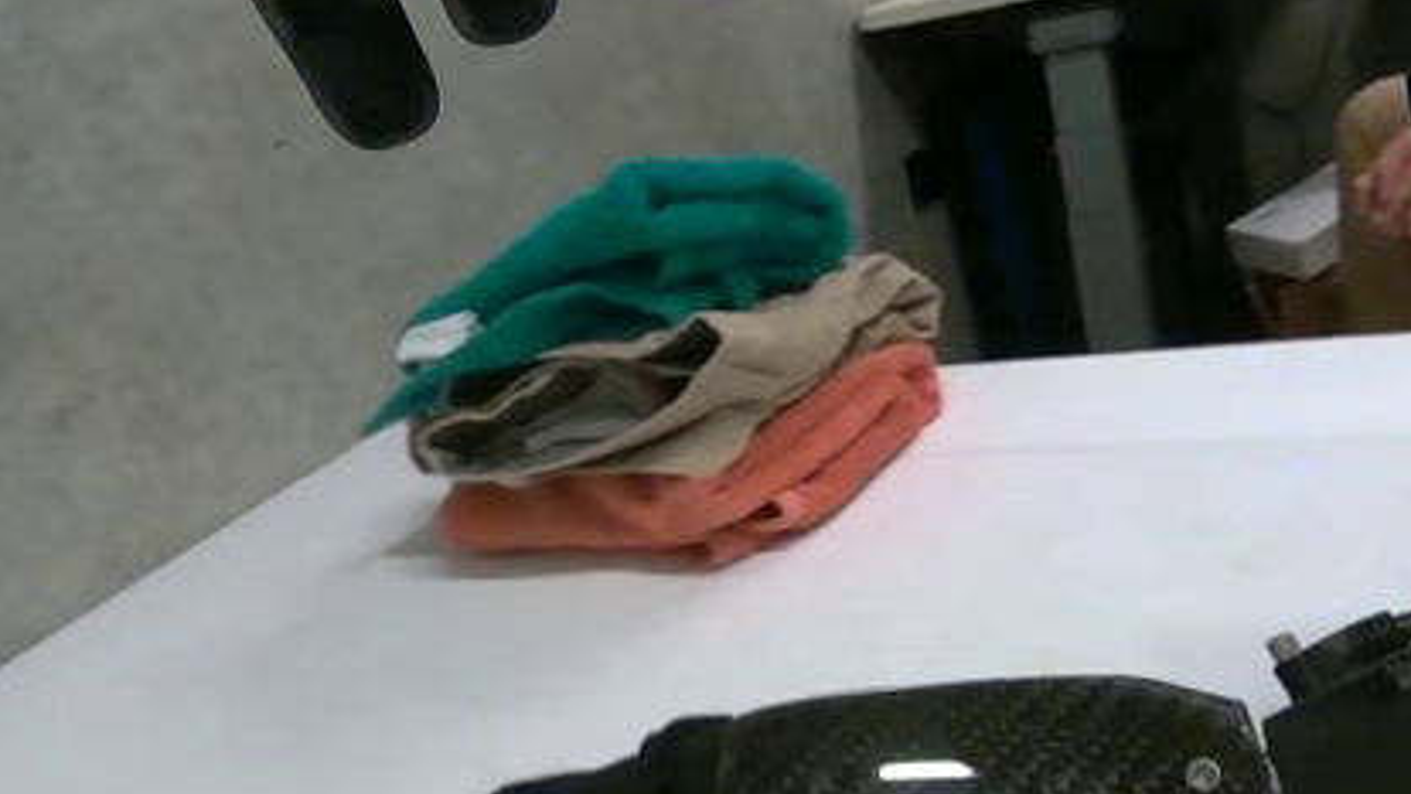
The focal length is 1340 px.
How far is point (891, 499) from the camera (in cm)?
65.1
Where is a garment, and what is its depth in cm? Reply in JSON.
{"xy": [666, 403], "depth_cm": 60.1}
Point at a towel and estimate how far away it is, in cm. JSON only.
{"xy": [816, 454], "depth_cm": 63.2}
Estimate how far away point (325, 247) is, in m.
0.938
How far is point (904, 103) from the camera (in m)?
1.937
